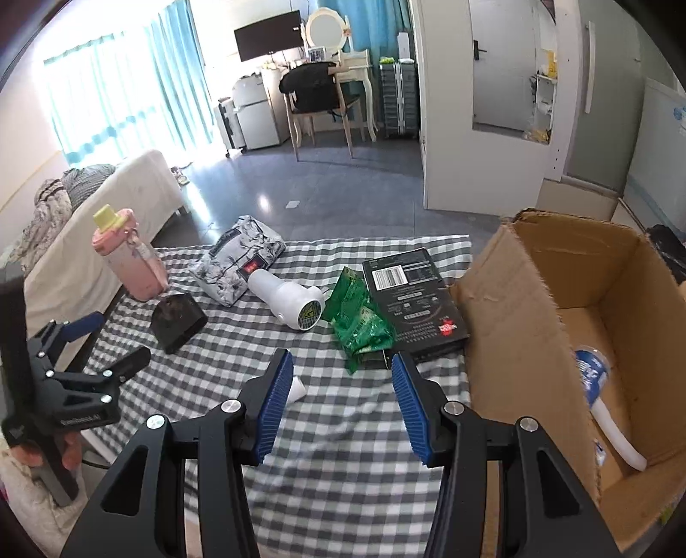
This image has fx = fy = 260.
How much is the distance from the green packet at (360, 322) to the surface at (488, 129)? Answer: About 1.136 metres, straight-line.
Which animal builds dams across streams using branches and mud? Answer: The beaver.
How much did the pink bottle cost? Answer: I can't tell its price from the photo.
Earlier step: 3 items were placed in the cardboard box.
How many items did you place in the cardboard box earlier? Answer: 3 items.
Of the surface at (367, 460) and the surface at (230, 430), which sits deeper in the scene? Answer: the surface at (367, 460)
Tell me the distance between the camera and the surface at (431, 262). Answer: Looks like 0.275 metres.
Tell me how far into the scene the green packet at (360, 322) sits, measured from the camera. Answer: Looks like 0.237 metres.
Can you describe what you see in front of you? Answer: I see a table with a black and white checked cloth, holding a pink bottle with a yellow-green lid, a white bottle-like object, a shiny green packet, a dark box and a few other things. An open cardboard box is on the right, and another gripper is on the left. Behind the table is a room with a grey floor, a chair, a dressing table with a mirror, and blue curtains.
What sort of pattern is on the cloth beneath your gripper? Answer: A black and white check.
